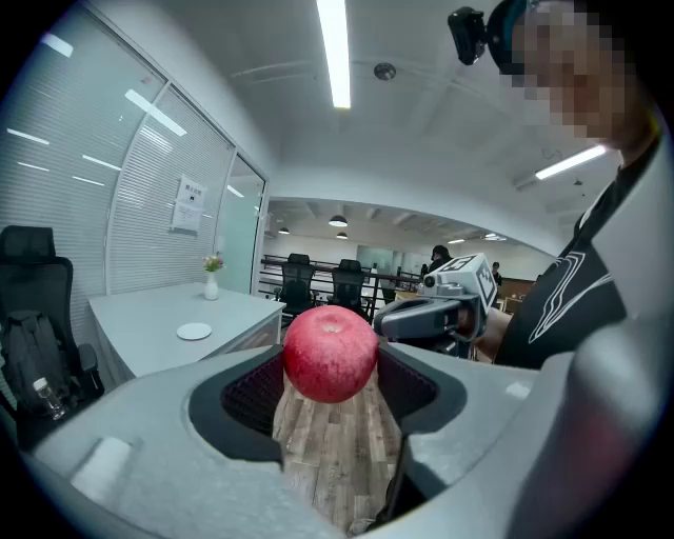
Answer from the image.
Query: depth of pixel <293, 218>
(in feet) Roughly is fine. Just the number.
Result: 15
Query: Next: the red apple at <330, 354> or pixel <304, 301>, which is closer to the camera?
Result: red apple at <330, 354>
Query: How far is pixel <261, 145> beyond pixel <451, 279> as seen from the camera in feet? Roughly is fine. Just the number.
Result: 6
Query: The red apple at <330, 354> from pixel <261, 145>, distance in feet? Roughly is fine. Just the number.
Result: 10
